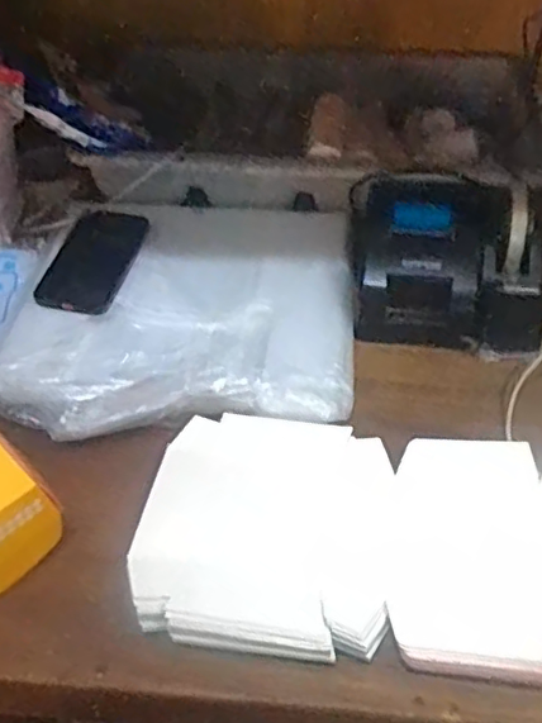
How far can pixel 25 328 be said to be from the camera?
688 millimetres

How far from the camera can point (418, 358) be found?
26.26 inches

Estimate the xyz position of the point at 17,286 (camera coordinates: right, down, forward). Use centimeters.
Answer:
(-24.8, -7.1, 73.1)

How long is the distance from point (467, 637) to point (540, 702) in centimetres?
5.8

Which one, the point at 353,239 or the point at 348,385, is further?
the point at 353,239

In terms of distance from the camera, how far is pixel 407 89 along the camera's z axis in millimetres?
887

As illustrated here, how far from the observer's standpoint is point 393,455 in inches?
23.01

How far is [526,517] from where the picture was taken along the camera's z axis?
1.758 feet

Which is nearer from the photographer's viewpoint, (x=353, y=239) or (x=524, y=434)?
(x=524, y=434)

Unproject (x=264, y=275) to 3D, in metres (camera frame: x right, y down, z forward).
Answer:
(-0.006, -0.083, 0.737)

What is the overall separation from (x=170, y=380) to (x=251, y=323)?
0.382 ft

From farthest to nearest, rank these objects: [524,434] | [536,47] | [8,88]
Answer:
[536,47] → [8,88] → [524,434]

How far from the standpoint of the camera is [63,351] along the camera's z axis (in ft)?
2.174

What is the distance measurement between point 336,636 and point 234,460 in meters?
0.166

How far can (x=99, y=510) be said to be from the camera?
22.66 inches

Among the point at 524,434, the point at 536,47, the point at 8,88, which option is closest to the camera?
the point at 524,434

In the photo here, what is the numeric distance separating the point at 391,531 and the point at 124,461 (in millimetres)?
219

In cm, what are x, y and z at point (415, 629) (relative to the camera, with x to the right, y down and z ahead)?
(9.7, 18.0, 48.2)

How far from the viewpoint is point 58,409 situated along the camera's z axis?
24.06 inches

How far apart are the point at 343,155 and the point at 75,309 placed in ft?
1.034

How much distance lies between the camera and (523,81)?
86.0cm

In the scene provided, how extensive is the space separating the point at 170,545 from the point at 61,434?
0.140 meters
